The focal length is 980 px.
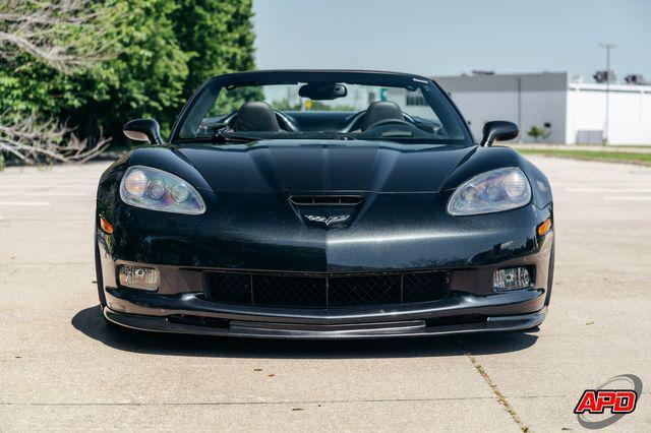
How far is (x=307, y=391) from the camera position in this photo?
3748mm

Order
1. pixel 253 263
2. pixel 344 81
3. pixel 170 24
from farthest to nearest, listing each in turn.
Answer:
pixel 170 24 > pixel 344 81 > pixel 253 263

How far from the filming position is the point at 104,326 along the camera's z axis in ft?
16.3

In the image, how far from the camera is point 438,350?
4.45m

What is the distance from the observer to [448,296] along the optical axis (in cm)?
421

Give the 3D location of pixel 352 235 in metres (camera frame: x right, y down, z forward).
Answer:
(0.11, 0.08, 4.08)

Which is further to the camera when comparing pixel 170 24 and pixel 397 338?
pixel 170 24

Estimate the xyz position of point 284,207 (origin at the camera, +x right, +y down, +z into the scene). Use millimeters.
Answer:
(-176, -37, 4191)

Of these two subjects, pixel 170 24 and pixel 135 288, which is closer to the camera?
pixel 135 288

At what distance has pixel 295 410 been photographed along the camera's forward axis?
3506 mm

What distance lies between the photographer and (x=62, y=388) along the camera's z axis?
3.79 m

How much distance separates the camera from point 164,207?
4305 mm

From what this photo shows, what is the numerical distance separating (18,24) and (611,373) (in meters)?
16.8

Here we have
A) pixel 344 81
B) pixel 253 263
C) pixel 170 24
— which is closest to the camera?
pixel 253 263

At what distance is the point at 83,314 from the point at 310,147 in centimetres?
159

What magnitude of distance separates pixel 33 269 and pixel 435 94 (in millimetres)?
3162

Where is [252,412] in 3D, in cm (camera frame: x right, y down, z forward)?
(-26, 69, 348)

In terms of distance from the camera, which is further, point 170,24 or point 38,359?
point 170,24

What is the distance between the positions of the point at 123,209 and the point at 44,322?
3.56 feet

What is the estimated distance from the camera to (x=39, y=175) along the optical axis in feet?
71.4

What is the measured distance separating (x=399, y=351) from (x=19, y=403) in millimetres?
1676

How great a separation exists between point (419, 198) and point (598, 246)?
4763 millimetres

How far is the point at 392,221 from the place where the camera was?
4152mm
